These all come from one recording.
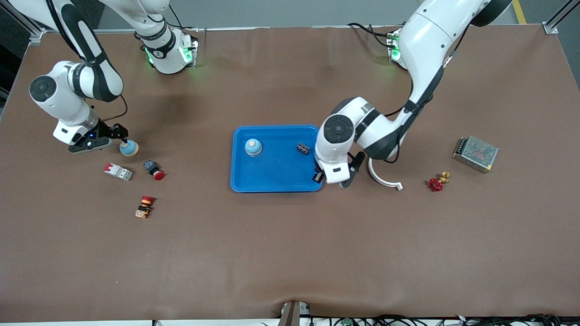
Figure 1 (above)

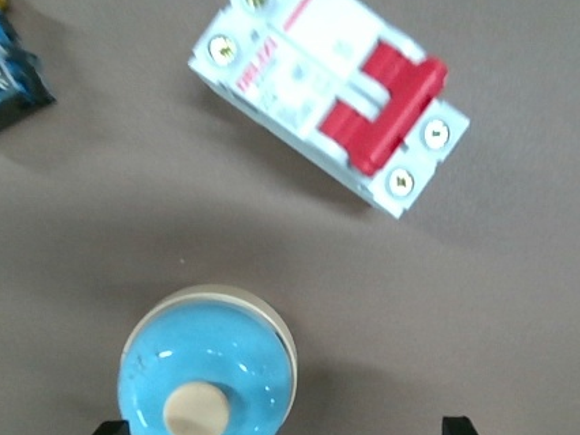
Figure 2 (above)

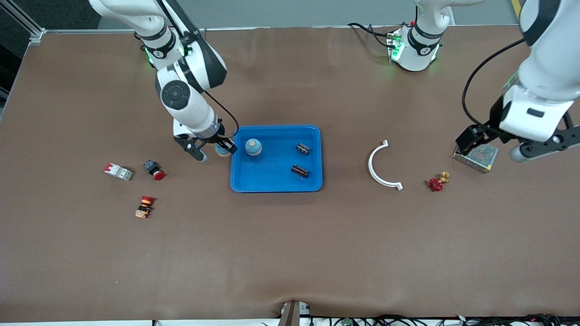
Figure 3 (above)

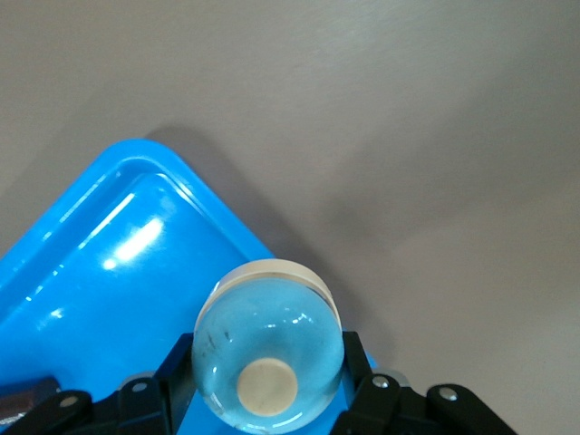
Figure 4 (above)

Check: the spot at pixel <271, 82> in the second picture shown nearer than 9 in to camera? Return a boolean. True
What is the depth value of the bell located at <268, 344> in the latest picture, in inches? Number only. 5
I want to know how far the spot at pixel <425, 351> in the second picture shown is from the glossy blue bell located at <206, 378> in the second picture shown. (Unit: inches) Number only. 3
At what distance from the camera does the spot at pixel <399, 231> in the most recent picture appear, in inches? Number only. 10
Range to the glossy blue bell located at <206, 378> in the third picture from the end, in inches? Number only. 6
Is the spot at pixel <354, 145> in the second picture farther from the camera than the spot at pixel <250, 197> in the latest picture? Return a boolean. False
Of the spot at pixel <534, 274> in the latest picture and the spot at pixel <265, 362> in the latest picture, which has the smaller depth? spot at pixel <265, 362> in the latest picture
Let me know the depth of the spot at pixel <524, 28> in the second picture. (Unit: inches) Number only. 7
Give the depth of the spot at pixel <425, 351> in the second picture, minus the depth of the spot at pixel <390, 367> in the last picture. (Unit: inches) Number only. -3
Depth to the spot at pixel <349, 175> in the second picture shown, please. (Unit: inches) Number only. 5
